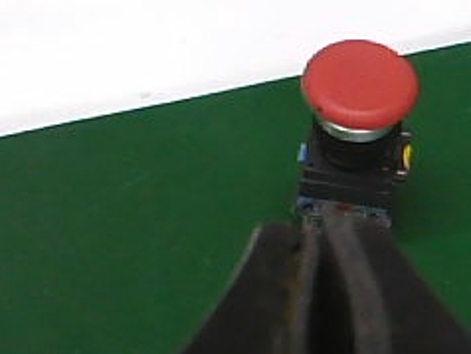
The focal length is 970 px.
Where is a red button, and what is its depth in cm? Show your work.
Location: (359, 86)
Edge pixels: (306, 67), (413, 102)
Size in the image = √((413 - 306)² + (102 - 67)²) = 113 px
Actual size ≈ 3.7 cm
Distance from the camera = focal length × actual size / size in the image = 970 × 3.7 / 113 = 31.8 cm
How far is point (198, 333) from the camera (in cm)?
9.0
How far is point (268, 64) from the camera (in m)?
0.51
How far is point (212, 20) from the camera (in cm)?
53.4
